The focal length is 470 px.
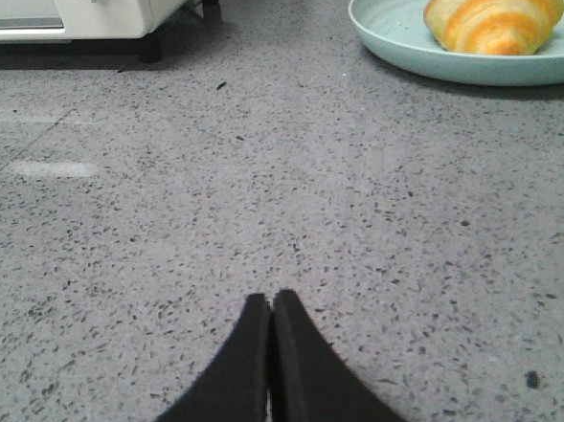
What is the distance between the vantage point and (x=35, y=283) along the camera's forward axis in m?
0.192

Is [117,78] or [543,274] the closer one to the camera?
[543,274]

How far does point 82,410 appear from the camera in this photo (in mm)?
149

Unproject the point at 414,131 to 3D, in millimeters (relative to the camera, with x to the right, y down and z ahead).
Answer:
(73, -44, 258)

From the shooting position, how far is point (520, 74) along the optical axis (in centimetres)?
25.8

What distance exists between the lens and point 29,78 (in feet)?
1.186

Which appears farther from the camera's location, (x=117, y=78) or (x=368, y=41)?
(x=117, y=78)

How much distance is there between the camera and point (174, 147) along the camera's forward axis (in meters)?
0.266

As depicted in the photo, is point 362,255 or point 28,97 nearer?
point 362,255

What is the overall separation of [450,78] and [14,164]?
25.8 cm

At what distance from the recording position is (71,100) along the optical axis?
1.062 ft

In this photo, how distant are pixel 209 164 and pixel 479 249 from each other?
139 millimetres

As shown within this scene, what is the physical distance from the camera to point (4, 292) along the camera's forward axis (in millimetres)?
190

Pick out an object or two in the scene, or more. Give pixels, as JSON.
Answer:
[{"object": "teal plate", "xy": [397, 37]}]

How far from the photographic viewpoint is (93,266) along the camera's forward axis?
197 mm

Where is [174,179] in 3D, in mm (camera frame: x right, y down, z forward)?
(-56, -16, 242)

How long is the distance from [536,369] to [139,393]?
4.90 inches

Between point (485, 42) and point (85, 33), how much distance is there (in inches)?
10.63
